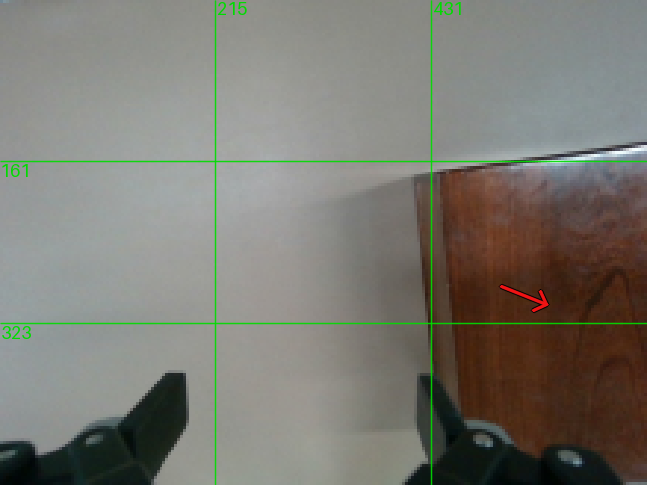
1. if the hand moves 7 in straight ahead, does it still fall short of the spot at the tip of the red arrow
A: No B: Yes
B
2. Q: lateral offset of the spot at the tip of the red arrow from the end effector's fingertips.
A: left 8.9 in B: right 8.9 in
B
